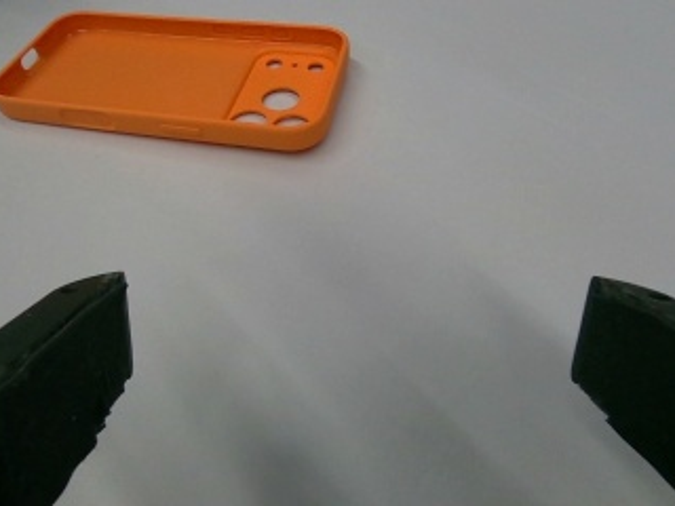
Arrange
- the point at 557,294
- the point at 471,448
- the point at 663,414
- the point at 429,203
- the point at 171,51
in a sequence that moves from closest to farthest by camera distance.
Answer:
the point at 663,414
the point at 471,448
the point at 557,294
the point at 429,203
the point at 171,51

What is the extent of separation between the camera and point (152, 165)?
181 mm

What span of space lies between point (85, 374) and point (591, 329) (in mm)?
86

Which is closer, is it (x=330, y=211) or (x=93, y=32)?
(x=330, y=211)

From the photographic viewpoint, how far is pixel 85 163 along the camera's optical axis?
181mm

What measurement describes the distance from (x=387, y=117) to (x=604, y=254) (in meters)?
0.099

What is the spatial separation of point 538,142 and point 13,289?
20.5 cm

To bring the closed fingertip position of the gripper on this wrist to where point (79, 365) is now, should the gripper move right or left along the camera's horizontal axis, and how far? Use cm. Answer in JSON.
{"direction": "left", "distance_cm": 4.1}

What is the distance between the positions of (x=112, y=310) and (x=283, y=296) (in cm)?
7.3

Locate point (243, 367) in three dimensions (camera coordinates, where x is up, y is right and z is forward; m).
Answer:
(-0.034, -0.028, 0.134)

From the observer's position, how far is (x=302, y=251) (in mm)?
159

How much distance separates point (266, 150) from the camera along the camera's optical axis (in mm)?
186

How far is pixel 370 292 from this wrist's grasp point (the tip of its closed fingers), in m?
0.040

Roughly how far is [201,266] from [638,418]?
124mm

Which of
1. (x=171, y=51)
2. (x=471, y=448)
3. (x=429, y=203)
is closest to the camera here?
(x=471, y=448)

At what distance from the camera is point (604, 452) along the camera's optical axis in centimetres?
12.5

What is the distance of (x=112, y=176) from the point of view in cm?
17.7

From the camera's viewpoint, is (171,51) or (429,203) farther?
(171,51)

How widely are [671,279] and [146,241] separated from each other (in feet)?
0.581

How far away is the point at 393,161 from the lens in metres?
0.185

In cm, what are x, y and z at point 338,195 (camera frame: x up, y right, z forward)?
(2.2, 0.0, 17.4)

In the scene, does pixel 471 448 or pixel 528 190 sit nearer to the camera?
pixel 471 448

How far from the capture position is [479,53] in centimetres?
22.8

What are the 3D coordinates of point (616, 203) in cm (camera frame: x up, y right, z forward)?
(1.8, 10.2, 17.4)

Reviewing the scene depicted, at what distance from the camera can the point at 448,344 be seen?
0.141m

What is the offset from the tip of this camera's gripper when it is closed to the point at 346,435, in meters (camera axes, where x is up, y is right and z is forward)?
(-0.043, 0.002, 0.012)

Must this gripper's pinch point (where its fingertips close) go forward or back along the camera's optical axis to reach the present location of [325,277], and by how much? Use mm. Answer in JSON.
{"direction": "forward", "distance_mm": 40}
